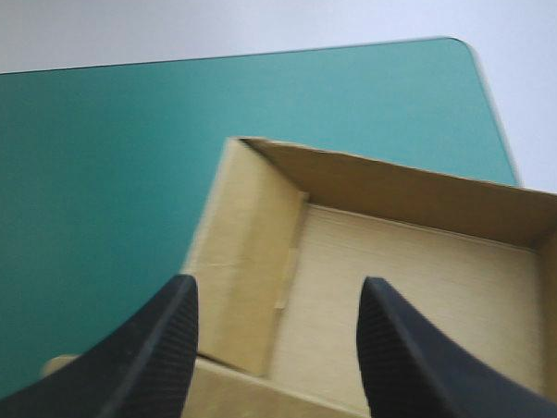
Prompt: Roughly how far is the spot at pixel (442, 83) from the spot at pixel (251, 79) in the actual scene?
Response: 22.2cm.

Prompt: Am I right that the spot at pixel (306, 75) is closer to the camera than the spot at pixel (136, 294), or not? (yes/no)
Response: No.

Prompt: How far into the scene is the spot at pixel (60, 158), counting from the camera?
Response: 53.0cm.

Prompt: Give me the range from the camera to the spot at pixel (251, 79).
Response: 55.0cm.

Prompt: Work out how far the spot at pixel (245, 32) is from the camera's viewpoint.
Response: 59.0cm.

